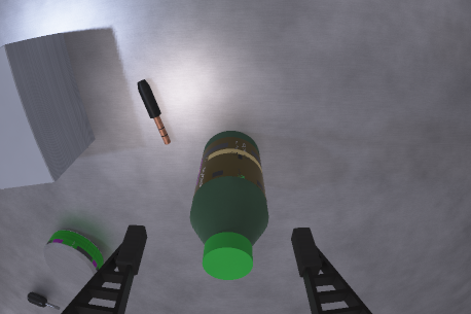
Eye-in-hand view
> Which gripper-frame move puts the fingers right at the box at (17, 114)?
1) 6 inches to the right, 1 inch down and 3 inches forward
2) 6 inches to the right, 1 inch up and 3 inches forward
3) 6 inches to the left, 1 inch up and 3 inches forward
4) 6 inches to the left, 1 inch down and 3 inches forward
3
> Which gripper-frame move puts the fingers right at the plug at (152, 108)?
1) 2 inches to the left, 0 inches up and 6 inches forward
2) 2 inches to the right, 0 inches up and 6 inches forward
1
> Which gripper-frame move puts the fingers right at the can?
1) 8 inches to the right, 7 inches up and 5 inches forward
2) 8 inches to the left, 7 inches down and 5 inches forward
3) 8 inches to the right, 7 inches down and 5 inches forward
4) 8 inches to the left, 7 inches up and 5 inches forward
2
